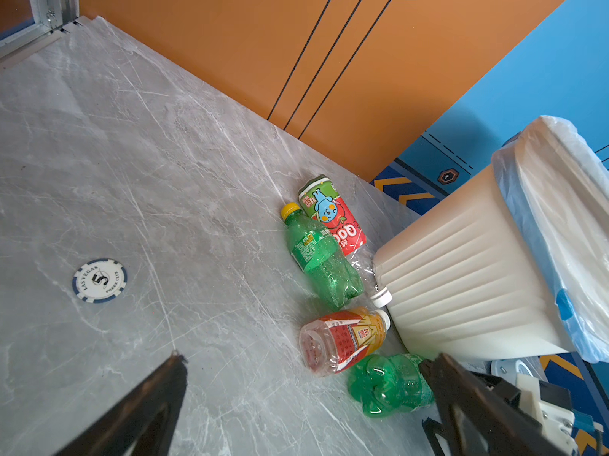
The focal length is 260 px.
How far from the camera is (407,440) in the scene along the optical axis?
33.8 cm

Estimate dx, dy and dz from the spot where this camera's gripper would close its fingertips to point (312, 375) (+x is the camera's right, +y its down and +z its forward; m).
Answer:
(0.008, 0.117, 0.218)

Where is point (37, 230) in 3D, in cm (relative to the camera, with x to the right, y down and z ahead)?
(-24.4, 0.2, 24.0)

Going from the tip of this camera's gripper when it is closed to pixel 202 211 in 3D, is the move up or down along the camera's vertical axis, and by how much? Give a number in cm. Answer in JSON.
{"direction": "up", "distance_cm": 7.0}

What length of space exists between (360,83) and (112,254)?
0.438m

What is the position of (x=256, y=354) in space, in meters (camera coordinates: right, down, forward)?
(-0.054, 0.132, 0.290)

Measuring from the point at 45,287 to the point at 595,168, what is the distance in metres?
0.488

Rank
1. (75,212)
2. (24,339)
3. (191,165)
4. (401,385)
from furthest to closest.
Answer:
(191,165) > (401,385) > (75,212) > (24,339)

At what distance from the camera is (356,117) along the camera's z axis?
1.638ft

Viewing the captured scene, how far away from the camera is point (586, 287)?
225 mm

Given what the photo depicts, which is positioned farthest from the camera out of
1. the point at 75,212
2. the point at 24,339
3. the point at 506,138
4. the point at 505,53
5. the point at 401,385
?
the point at 506,138

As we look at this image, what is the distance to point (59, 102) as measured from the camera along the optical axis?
305mm

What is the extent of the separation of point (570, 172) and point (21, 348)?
1.586 ft

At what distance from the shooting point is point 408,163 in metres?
0.573

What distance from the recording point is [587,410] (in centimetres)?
59.2

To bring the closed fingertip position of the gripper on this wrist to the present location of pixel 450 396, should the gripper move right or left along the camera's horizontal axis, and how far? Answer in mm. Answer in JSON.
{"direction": "right", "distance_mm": 47}

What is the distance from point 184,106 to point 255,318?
0.323 meters

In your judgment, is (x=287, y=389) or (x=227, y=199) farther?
(x=227, y=199)

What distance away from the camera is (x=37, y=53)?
1.049ft

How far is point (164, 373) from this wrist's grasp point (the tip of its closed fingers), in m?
0.048

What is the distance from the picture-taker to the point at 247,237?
1.163ft

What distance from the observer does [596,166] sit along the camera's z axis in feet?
0.717

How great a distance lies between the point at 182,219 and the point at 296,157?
255 millimetres

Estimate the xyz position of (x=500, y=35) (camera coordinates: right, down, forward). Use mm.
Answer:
(300, -276, 381)

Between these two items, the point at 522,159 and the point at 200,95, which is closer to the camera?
the point at 522,159

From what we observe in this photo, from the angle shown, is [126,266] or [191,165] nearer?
[126,266]

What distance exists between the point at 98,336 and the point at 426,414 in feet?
1.379
